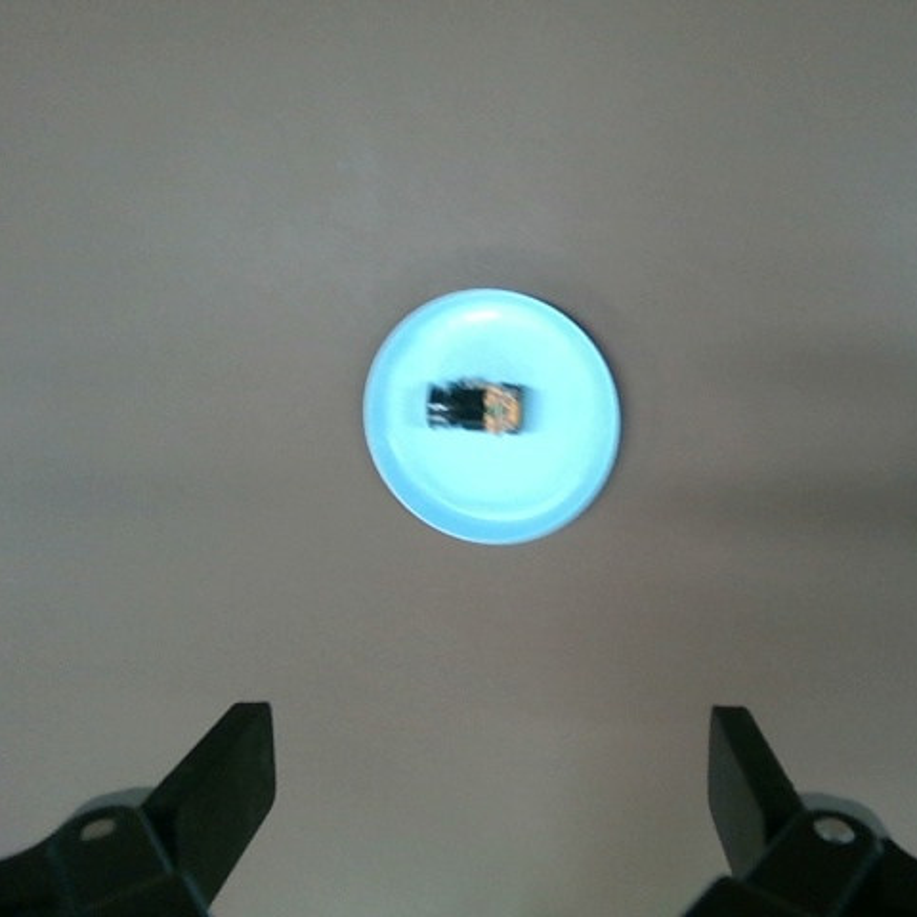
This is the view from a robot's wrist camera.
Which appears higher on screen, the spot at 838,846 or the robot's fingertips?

In the picture, the robot's fingertips appear higher than the spot at 838,846.

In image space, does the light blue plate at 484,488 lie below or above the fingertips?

In the photo, the light blue plate at 484,488 is above the fingertips.

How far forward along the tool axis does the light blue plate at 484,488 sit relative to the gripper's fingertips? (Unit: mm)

About 400mm, forward only.

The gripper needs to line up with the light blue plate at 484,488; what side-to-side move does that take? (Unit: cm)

For the light blue plate at 484,488: 3.2cm to the left.

